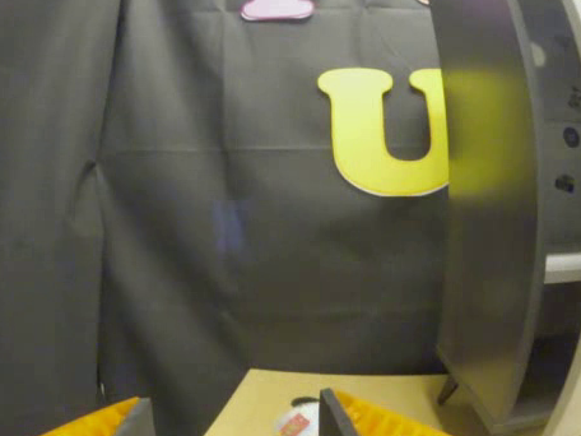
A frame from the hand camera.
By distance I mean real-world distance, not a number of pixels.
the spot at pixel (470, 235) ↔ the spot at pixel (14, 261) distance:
82.6 cm.
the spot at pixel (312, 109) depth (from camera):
92.5 cm.
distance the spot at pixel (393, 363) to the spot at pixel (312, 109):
71.6 cm.
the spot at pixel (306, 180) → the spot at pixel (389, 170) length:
19.1 cm.
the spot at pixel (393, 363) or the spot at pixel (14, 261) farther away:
The spot at pixel (393, 363).
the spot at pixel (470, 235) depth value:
60.4 cm.
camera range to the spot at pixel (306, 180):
92.0 cm.
